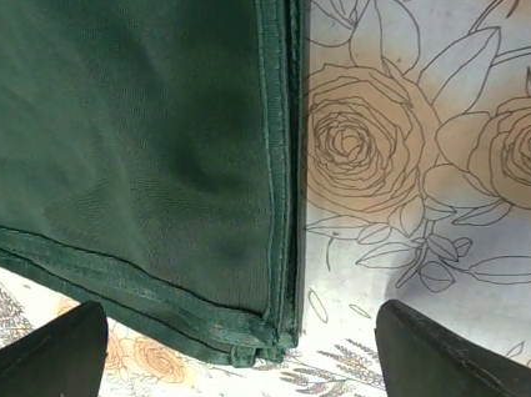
Q: The cloth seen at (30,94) - right of the hand or not? (Y/N)
A: N.
Q: Depth reading at the cloth? Reply in plain English.
A: Relative to the camera, the cloth sits at a depth of 17.6 cm.
